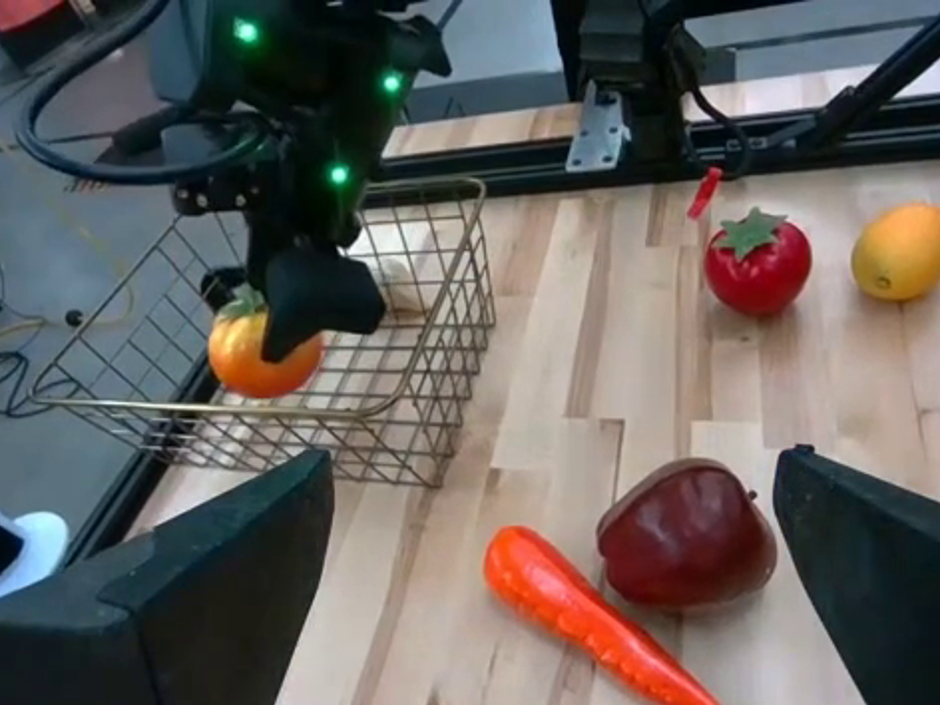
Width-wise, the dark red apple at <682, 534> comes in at 82 mm.
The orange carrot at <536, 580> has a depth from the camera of 341 mm.
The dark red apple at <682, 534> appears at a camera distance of 306 mm.
